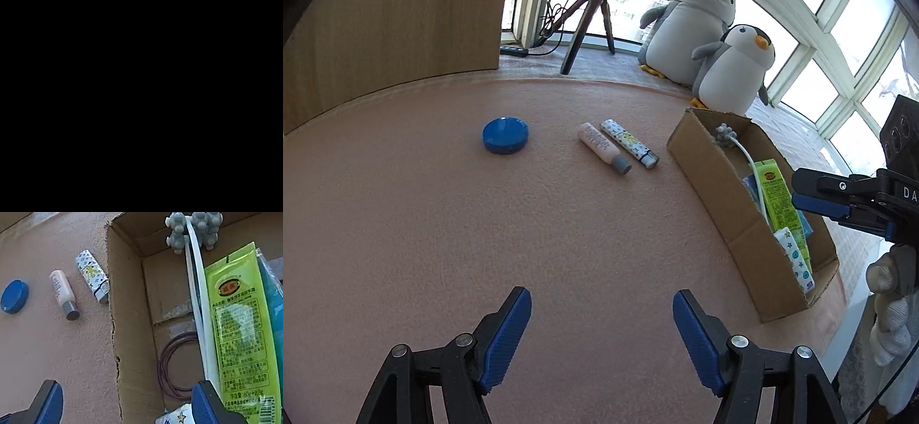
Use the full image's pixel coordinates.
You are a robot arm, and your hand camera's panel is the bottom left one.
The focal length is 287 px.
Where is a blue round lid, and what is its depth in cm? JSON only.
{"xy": [13, 297], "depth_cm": 38.1}
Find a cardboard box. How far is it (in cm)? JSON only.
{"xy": [120, 344], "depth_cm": 20.0}
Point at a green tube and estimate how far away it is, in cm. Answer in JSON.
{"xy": [241, 333], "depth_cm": 16.3}
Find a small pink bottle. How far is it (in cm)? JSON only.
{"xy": [64, 295], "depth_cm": 31.7}
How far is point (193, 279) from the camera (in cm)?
24.7
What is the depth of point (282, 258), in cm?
21.6
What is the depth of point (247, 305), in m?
0.161
